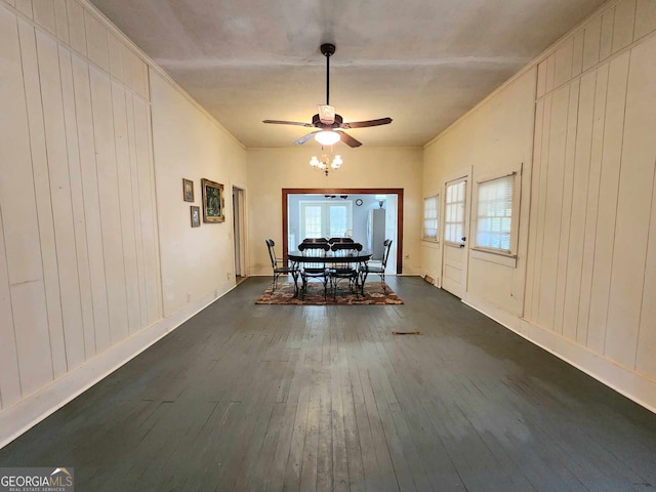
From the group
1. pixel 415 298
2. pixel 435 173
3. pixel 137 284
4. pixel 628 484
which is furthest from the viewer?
pixel 435 173

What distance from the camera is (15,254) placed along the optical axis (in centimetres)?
164

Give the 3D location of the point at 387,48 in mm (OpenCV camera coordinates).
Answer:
(561, -1846, 2721)

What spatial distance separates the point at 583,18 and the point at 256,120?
3.94 m

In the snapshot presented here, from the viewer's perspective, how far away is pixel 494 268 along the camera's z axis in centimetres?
367

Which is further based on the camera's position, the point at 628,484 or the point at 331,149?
the point at 331,149

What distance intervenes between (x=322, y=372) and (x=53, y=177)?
2307 mm

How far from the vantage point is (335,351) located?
2717mm

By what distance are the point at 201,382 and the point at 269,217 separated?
4.67 metres

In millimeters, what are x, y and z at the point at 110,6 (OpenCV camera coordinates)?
(-1628, -1789, 2174)

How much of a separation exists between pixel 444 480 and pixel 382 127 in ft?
15.8

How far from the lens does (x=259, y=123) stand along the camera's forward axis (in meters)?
4.80

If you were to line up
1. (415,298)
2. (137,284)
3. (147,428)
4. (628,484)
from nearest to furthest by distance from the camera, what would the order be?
(628,484) < (147,428) < (137,284) < (415,298)

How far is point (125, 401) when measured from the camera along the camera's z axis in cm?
196

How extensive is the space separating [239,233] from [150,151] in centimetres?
343

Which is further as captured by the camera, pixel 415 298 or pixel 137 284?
pixel 415 298

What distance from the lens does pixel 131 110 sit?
8.72ft

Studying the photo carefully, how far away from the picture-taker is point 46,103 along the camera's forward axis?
1839 millimetres

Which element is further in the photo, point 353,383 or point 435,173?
point 435,173

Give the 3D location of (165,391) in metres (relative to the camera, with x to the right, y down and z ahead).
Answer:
(-1.16, 1.04, 2.08)

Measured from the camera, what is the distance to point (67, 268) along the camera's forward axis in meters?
1.97

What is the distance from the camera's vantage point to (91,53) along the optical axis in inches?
87.0

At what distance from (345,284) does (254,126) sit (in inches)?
128
